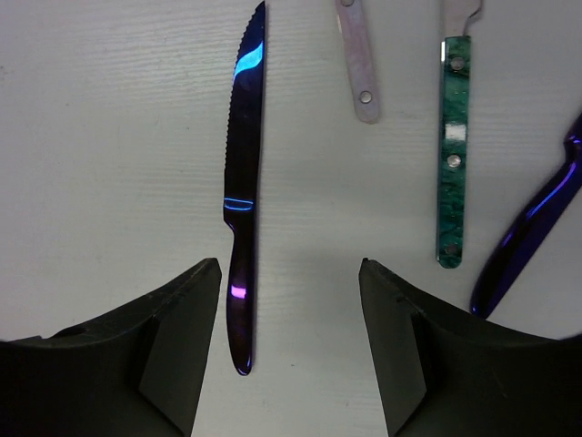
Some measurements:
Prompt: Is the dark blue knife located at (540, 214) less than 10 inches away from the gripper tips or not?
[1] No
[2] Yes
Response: [2]

